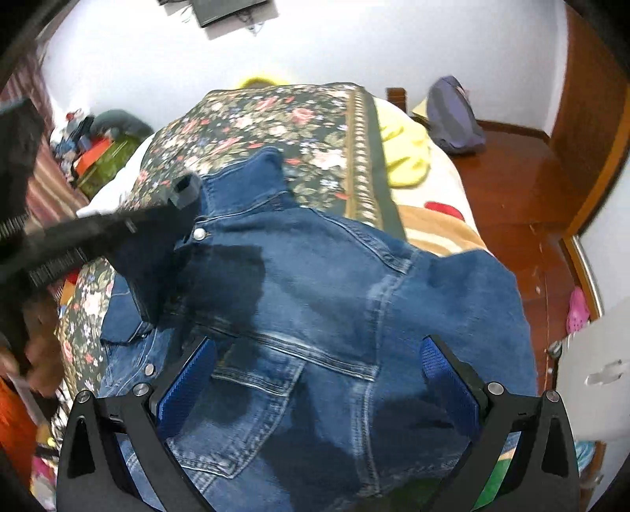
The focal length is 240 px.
reddish wooden floor pixel: (512, 176)
pixel of the dark floral bedspread: (255, 117)
crumpled yellow cloth in frame: YES
blue denim jacket pixel: (334, 291)
line length point (342, 69) to point (418, 96): 19 inches
